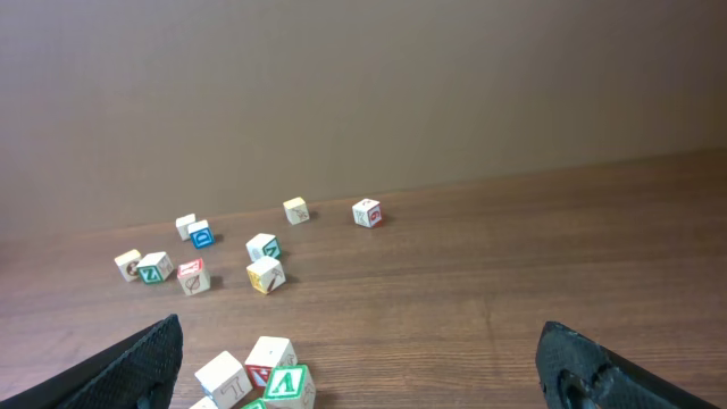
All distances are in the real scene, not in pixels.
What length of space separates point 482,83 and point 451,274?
12.10 inches

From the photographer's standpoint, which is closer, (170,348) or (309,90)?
(170,348)

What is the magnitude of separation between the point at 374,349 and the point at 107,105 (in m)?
0.59

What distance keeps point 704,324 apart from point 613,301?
0.196ft

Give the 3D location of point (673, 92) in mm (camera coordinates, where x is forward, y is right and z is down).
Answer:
(535, 459, -163)

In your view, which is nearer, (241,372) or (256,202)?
(241,372)

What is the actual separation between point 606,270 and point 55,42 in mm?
812

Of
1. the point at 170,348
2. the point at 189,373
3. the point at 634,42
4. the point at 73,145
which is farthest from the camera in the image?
the point at 73,145

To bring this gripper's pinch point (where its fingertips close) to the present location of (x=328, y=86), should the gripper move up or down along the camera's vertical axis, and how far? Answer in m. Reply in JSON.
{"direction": "up", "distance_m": 0.215}

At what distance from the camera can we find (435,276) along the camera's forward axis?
40.4 cm

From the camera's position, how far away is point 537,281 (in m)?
0.37

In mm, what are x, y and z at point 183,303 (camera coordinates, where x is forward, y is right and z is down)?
(446, -215, 122)

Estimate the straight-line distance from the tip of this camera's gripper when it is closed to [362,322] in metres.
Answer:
0.28

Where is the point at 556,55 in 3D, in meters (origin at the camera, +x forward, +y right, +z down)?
(0.526, 0.282, -0.214)

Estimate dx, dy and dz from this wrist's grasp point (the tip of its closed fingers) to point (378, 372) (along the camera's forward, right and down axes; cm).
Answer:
(21.2, 1.6, 10.6)

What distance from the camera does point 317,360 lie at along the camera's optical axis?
33.1 cm

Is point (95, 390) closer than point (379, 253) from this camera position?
Yes

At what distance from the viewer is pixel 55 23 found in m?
0.56

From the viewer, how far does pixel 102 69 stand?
1.910 ft

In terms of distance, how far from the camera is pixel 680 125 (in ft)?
1.81

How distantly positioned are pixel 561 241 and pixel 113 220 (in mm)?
767

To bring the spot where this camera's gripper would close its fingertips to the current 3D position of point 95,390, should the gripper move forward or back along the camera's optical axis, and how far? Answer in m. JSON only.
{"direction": "back", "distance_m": 0.030}

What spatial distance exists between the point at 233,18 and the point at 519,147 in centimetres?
47.8

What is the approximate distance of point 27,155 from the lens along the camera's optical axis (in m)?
0.66

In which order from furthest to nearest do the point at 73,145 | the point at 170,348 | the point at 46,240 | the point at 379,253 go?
1. the point at 46,240
2. the point at 73,145
3. the point at 379,253
4. the point at 170,348

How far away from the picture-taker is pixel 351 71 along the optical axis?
55.6cm

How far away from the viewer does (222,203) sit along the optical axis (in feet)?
2.21
